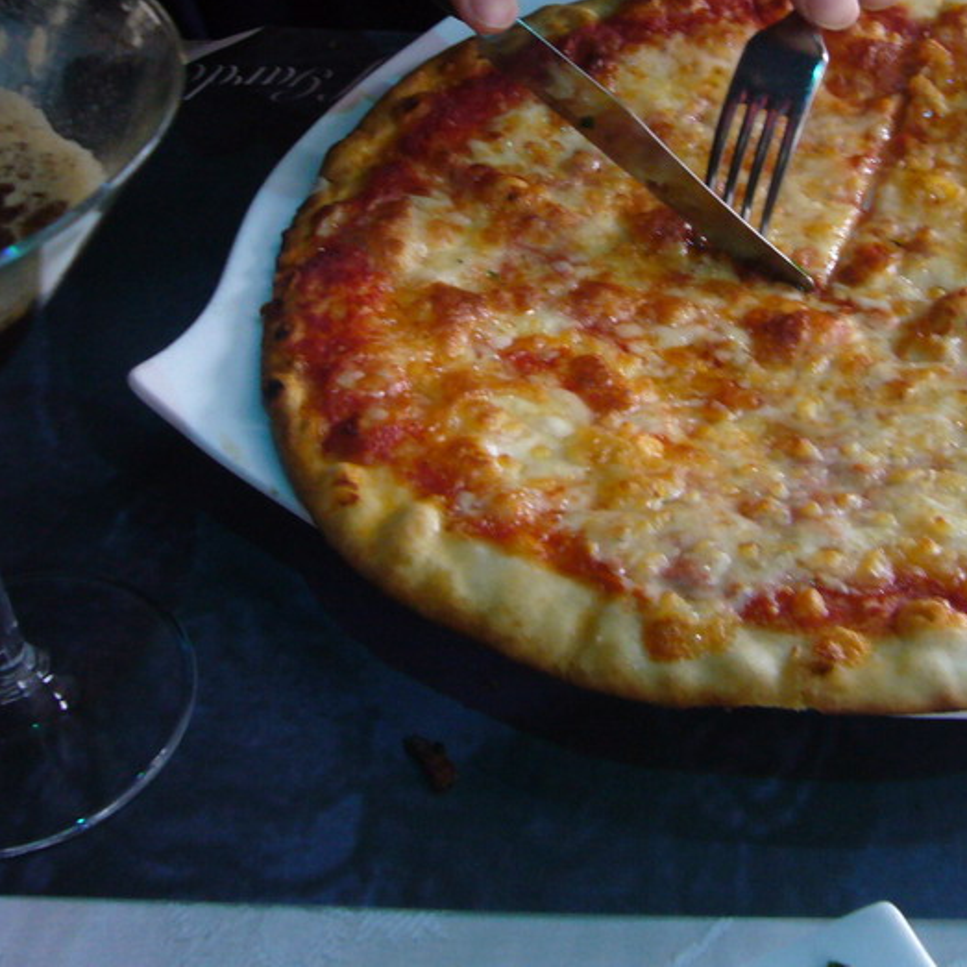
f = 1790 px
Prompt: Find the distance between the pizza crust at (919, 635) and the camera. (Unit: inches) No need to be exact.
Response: 15

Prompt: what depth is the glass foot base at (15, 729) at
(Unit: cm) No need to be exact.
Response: 41

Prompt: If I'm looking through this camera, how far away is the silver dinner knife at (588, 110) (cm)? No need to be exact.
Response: 47

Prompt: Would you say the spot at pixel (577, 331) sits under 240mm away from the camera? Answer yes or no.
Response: No.

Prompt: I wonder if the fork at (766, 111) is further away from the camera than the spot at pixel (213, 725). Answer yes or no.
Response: Yes.

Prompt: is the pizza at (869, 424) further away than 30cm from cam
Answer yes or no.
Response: Yes.

